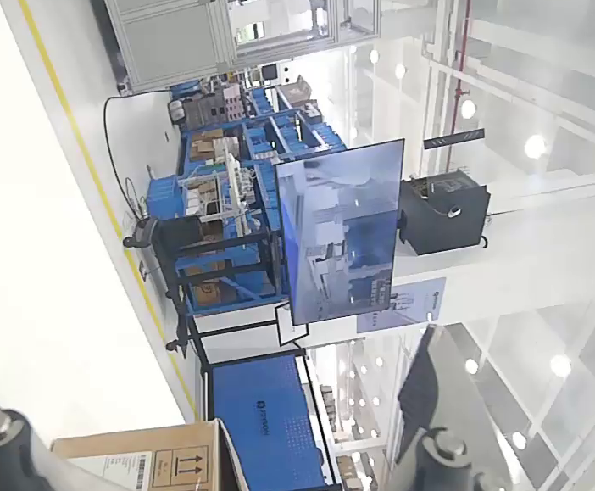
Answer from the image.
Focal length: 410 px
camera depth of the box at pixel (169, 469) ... 0.274 metres
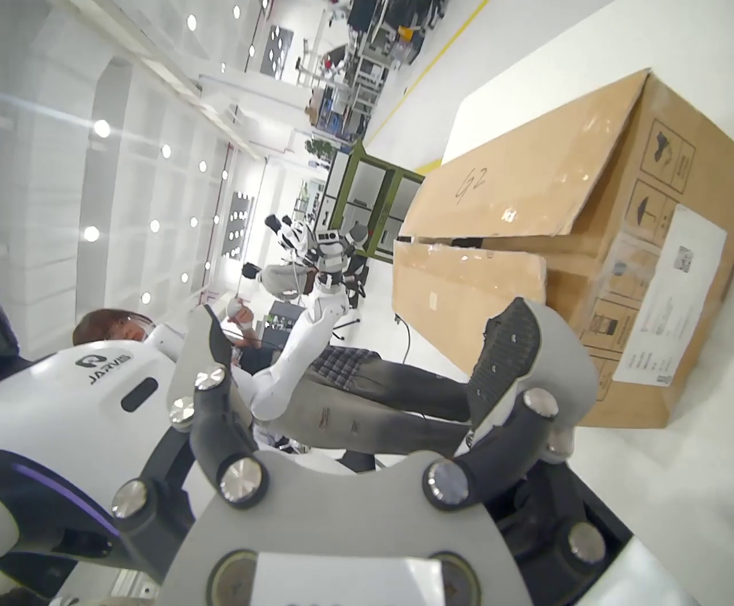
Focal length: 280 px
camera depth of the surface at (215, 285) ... 6.091 metres
